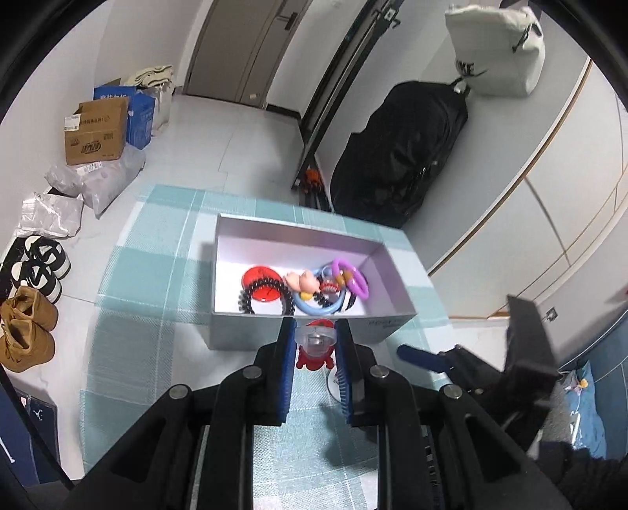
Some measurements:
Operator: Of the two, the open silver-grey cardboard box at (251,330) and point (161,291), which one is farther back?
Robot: point (161,291)
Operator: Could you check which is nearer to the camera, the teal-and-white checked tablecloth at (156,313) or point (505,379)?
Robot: point (505,379)
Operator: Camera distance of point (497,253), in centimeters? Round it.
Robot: 52 centimeters
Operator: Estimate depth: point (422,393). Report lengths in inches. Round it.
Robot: 3 inches
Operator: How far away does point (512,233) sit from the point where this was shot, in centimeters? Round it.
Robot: 46 centimeters
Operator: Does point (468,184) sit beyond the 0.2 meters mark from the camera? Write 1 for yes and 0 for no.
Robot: 1
